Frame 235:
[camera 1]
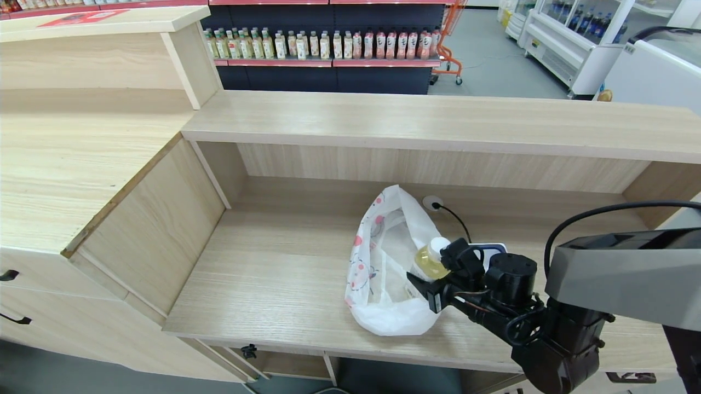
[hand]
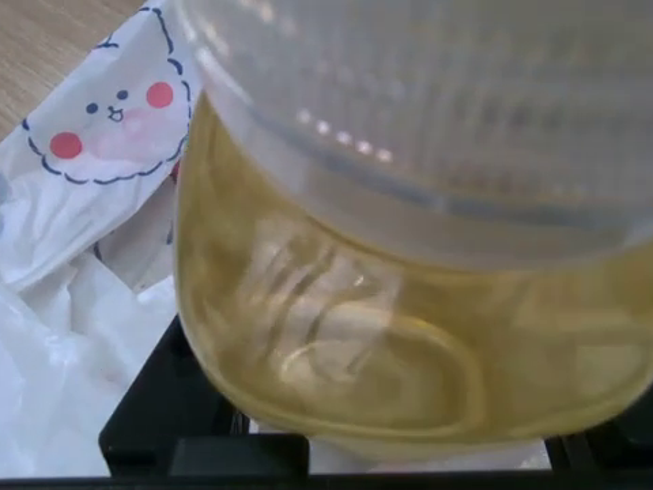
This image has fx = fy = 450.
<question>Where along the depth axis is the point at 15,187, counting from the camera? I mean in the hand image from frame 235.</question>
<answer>162 mm</answer>
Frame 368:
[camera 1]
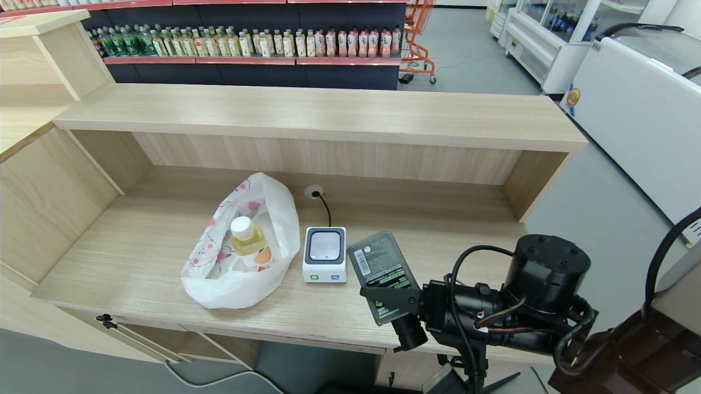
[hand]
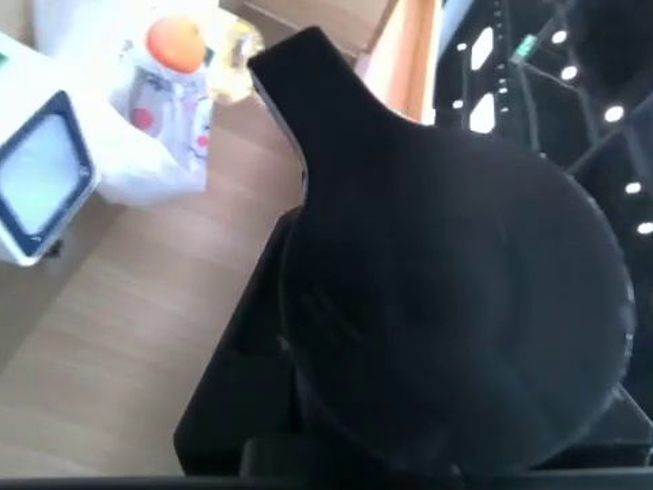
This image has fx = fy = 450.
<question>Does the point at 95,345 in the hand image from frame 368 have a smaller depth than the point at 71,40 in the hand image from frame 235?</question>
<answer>no</answer>
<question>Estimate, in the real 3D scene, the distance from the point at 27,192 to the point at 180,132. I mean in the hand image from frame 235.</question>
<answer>59 mm</answer>
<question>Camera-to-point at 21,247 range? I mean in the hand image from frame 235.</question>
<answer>154 mm</answer>
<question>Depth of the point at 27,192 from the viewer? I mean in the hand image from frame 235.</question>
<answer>163 mm</answer>
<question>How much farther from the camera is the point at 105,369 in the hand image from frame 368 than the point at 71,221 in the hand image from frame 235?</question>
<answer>360 mm</answer>
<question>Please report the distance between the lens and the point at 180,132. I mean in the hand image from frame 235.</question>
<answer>187 mm</answer>
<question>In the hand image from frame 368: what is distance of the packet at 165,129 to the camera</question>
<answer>533 mm</answer>
